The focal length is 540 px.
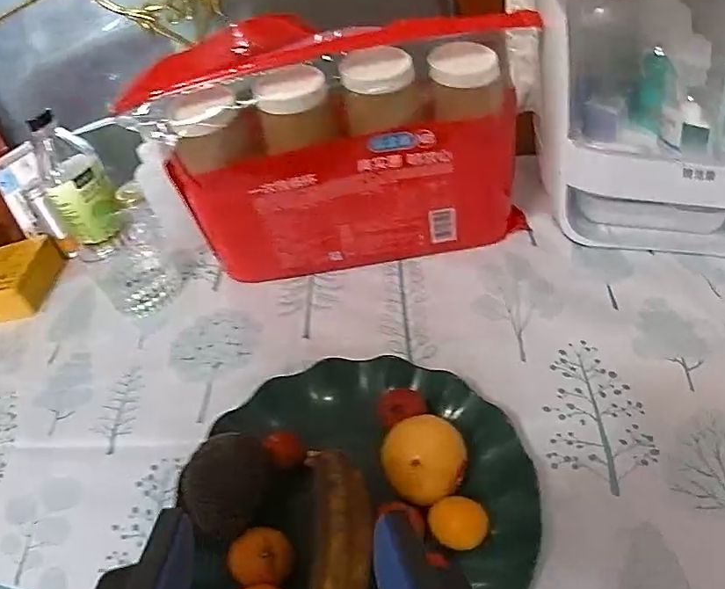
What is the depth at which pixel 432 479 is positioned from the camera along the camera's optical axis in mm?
304

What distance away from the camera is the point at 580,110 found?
1.295 ft

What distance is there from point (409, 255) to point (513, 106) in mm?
172

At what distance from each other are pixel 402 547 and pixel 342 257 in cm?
40.9

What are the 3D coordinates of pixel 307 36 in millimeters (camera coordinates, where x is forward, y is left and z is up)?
(375, 35, 198)

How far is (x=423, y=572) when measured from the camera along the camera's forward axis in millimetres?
89

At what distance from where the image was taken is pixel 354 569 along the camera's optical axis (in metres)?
0.263

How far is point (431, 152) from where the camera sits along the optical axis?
41.5cm

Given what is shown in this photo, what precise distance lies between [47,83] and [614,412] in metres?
0.718

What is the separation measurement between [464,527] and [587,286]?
0.846 ft

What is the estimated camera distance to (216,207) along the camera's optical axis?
43.6 cm

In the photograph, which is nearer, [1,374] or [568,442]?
[568,442]

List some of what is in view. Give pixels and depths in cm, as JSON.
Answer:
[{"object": "dark green scalloped plate", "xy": [501, 473], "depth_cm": 32.1}, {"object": "brown avocado", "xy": [228, 490], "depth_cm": 30.1}, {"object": "yellow citrus", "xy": [424, 460], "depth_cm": 30.4}, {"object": "overripe banana", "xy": [338, 570], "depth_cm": 26.1}, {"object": "white dispenser box", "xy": [677, 128], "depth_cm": 37.9}]

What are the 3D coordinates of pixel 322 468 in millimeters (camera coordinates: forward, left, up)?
(312, 23, -105)

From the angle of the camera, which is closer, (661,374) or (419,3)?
(661,374)

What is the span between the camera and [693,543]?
0.278m

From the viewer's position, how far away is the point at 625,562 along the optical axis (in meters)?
0.281

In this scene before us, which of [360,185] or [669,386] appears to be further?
[360,185]
